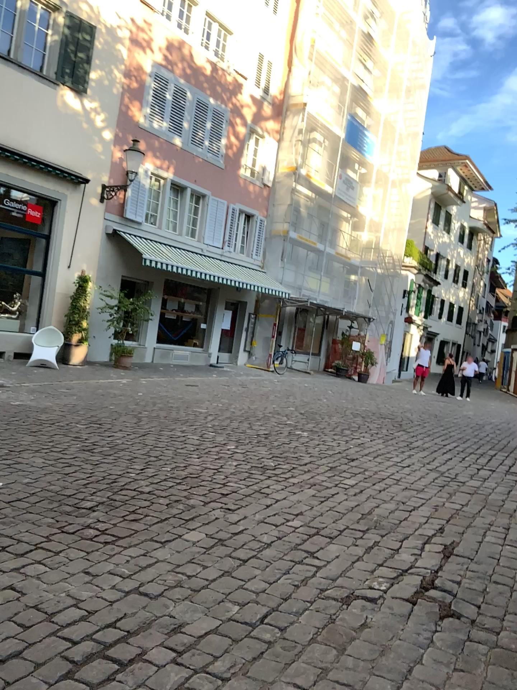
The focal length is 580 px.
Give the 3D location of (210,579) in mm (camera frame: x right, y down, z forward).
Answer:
(-242, 1234, 2936)

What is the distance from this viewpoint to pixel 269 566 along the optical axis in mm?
3174

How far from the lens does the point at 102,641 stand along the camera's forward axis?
2.29 meters

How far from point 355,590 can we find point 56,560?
61.5 inches

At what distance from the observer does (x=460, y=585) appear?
3.11 m

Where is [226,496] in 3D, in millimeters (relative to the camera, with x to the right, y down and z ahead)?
(-245, 1237, 4496)

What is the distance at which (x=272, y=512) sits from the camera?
4.18 meters

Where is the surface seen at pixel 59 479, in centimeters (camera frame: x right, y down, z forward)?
(-154, 111, 448)

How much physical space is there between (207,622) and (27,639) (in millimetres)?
730

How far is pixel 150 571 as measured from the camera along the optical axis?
298 centimetres

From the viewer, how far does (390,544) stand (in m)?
3.69

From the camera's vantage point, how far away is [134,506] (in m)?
4.01

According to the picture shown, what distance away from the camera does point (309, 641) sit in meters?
2.41

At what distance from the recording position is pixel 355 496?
484 centimetres
